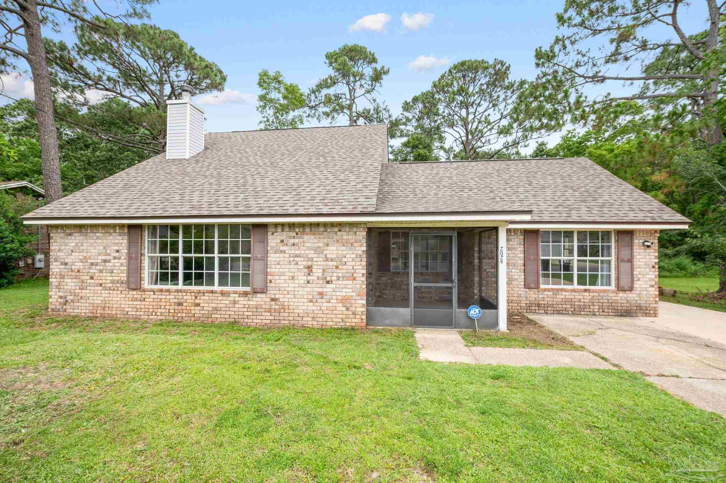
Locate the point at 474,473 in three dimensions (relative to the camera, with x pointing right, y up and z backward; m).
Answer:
(0.90, -1.88, -2.50)

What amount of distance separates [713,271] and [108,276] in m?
27.5

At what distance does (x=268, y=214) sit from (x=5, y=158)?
18.5ft

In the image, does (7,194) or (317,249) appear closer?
(317,249)

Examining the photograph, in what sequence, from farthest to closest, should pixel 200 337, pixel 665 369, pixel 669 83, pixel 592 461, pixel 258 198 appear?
pixel 669 83, pixel 258 198, pixel 200 337, pixel 665 369, pixel 592 461

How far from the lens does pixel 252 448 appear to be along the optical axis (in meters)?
2.81

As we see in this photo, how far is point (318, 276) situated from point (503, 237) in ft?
13.8

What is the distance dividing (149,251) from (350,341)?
559 cm

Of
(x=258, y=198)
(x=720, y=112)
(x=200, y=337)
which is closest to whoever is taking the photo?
(x=200, y=337)

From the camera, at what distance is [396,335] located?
6.34 metres

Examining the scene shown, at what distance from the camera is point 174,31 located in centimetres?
1722

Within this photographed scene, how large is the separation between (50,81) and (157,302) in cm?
1583

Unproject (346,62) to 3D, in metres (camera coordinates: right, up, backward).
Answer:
(-1.26, 13.63, -23.61)

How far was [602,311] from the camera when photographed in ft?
26.9

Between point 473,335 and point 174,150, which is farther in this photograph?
point 174,150

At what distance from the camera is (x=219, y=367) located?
4.64 meters

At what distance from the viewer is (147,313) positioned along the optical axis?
754 centimetres

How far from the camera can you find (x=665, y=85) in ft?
44.2

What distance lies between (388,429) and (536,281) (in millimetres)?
6962

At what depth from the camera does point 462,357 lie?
517 centimetres

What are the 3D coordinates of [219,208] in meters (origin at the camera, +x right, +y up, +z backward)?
(-3.39, 0.79, -7.30)

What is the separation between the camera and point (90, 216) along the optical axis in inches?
288

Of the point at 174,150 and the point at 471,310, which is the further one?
the point at 174,150
